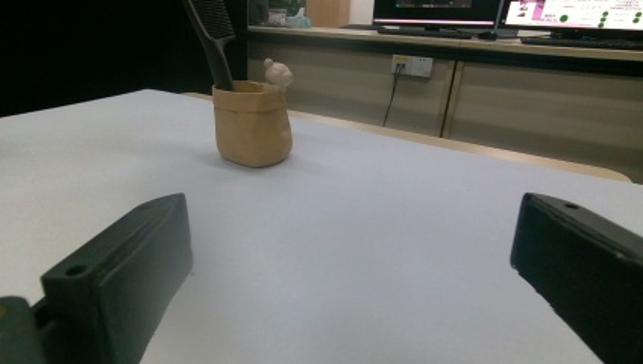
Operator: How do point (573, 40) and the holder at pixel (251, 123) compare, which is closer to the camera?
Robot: The holder at pixel (251, 123)
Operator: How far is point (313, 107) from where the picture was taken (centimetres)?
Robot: Approx. 168.8 cm
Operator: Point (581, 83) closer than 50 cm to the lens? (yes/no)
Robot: No
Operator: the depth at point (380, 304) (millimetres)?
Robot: Approx. 191 mm
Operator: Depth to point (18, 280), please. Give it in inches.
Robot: Approx. 7.9 in
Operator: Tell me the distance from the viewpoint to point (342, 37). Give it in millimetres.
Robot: Approx. 1409 mm
